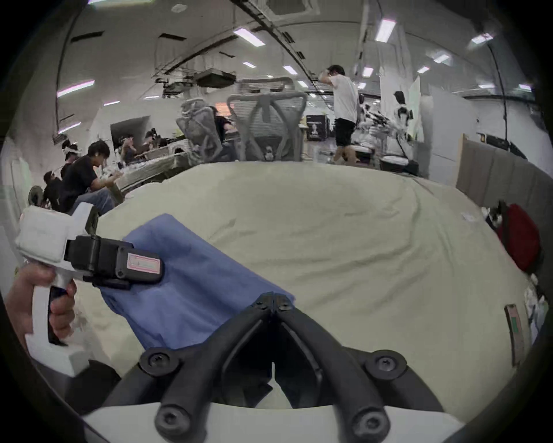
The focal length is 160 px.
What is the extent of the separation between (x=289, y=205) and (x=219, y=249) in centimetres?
24.0

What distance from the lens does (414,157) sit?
6.665 ft

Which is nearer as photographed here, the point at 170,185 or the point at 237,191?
the point at 237,191

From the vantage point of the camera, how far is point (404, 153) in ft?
6.914

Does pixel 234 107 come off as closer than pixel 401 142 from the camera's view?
Yes

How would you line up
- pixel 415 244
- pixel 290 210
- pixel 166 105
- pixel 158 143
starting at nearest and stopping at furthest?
pixel 415 244
pixel 290 210
pixel 158 143
pixel 166 105

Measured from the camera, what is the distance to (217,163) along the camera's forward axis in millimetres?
1164

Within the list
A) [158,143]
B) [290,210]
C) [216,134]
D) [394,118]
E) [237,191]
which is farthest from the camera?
[158,143]

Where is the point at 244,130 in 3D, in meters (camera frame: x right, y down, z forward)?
(-0.219, -0.621, 0.990)

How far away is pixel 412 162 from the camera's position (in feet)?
6.526

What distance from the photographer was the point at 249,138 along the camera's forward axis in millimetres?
1043

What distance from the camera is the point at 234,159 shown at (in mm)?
1724

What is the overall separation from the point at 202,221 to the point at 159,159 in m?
1.803

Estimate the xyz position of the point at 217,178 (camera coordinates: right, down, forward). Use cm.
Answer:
(-30.5, -22.5, 79.3)

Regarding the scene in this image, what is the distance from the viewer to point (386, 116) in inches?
74.70

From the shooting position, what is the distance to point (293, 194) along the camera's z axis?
54.3 centimetres

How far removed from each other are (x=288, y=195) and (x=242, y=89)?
800mm

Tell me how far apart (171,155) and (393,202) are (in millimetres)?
2289

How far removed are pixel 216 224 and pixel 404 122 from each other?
3011 millimetres

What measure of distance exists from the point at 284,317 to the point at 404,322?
0.718ft

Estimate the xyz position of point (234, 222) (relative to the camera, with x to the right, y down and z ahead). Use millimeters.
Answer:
(-106, 3, 407)

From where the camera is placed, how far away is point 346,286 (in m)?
0.229
